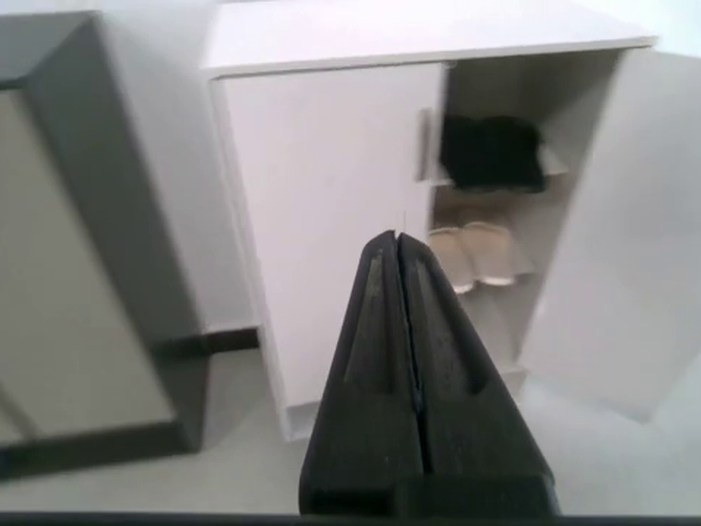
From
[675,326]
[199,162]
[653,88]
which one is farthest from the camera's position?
[199,162]

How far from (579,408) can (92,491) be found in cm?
101.5

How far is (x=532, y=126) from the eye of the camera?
764 mm

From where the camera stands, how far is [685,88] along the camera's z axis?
1.783ft

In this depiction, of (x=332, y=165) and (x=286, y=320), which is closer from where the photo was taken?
(x=332, y=165)

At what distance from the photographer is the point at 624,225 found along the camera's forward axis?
672 millimetres

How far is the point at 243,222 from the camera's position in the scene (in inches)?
24.25

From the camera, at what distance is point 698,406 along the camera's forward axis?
1051 millimetres

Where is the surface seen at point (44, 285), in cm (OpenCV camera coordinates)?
(-40.1, 3.0, 63.9)

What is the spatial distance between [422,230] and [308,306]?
0.208 meters

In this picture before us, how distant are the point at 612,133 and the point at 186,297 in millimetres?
807

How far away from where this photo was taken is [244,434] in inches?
40.15

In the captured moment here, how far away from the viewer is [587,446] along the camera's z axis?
997 mm

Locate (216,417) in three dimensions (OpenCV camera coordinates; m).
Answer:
(-0.290, 0.332, 1.046)

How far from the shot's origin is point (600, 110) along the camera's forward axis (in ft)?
2.002

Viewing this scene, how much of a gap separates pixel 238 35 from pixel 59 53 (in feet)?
0.665

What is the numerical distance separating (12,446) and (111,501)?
0.667ft

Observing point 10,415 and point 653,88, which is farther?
point 10,415

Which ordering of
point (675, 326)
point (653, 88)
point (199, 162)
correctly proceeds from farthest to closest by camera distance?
point (199, 162) → point (675, 326) → point (653, 88)

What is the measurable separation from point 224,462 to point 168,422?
0.165 m

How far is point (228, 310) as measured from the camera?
1.105 metres

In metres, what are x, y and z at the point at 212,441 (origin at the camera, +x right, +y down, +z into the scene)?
(-0.289, 0.373, 1.010)

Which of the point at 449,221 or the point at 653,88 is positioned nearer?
the point at 653,88
